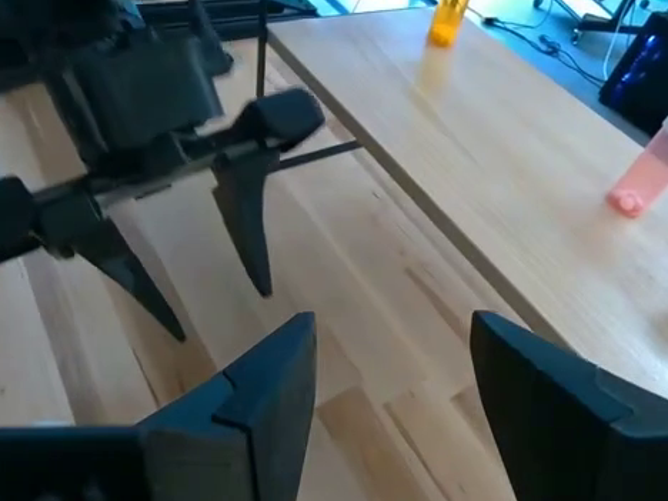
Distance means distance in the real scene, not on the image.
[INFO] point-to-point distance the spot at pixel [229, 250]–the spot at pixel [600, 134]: 30.2cm
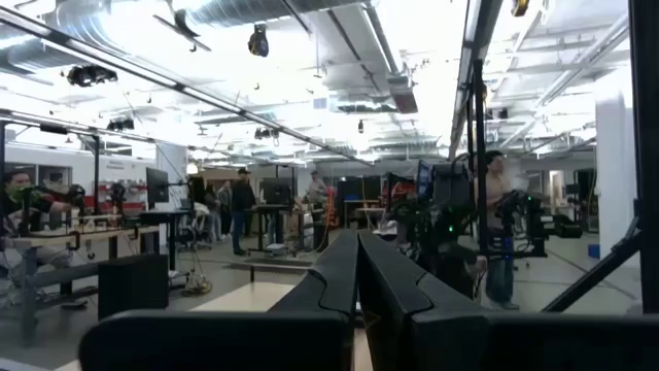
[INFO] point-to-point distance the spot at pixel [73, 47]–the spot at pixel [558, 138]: 584.5cm
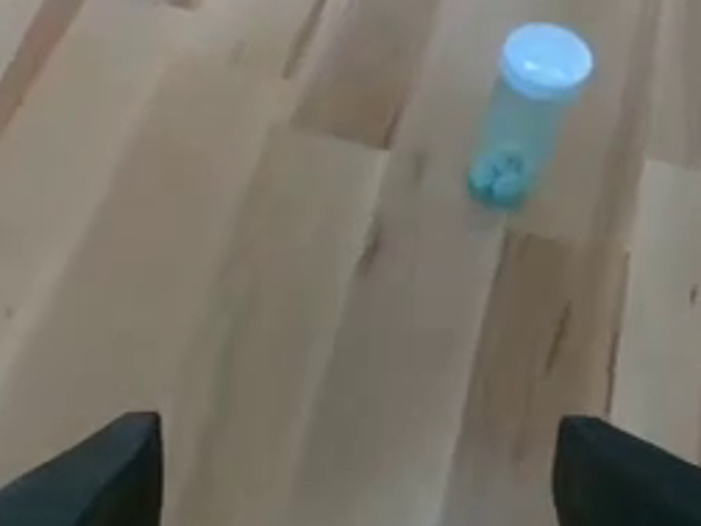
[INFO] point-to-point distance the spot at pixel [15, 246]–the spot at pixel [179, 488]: 10.0cm
